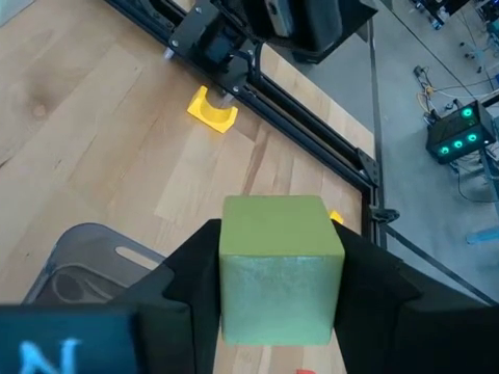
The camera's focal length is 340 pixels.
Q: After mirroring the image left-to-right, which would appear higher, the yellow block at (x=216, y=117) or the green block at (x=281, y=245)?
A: the yellow block
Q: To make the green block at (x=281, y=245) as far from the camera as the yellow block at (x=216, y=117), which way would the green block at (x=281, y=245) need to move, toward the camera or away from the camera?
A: away from the camera
